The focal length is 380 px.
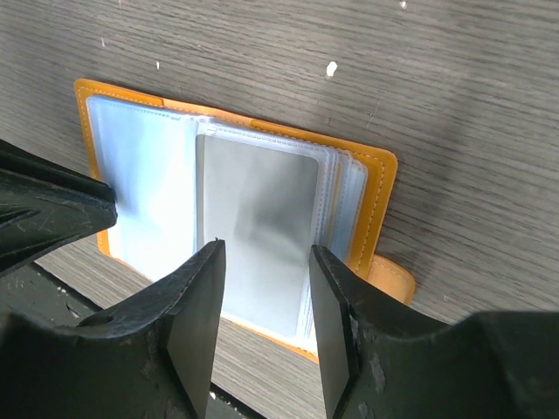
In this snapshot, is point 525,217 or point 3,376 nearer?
point 3,376

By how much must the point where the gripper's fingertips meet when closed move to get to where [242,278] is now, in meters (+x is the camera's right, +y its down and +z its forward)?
(-0.011, 0.015, 0.026)

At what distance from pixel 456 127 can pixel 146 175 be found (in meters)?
0.138

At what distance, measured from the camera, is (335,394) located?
0.287 ft

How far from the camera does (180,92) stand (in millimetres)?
165

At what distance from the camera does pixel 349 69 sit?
12.9 cm

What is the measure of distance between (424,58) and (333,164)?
4.4cm

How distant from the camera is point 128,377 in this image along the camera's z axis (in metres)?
0.054

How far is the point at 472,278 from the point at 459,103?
6.1 cm

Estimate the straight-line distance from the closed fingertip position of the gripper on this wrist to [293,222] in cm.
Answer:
1.7

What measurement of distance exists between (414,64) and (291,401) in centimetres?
17.4

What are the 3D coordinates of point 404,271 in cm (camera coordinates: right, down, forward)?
(4.7, 2.3, 14.4)

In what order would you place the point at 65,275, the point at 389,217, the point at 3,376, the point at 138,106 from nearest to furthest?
the point at 3,376 < the point at 389,217 < the point at 138,106 < the point at 65,275

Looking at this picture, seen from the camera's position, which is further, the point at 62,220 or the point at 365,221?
the point at 62,220

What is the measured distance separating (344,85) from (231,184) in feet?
0.201

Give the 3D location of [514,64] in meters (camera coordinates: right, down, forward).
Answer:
(0.067, -0.041, 0.108)

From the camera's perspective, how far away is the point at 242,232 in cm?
16.6

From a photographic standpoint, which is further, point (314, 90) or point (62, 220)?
point (62, 220)

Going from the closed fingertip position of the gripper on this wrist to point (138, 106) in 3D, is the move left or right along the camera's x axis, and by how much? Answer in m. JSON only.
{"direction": "left", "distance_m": 0.059}

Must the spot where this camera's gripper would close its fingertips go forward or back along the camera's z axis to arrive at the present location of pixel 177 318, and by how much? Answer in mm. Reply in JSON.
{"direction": "back", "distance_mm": 70}

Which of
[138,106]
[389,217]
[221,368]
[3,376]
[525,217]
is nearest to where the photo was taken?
[3,376]

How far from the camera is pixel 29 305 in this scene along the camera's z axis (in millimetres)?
311

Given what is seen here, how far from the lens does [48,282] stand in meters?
0.282

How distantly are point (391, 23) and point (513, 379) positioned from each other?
11.5cm

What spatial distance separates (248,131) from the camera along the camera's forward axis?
0.149 meters

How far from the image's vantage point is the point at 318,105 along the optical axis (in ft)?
0.453

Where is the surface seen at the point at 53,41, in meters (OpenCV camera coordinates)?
(-0.117, -0.087, 0.191)
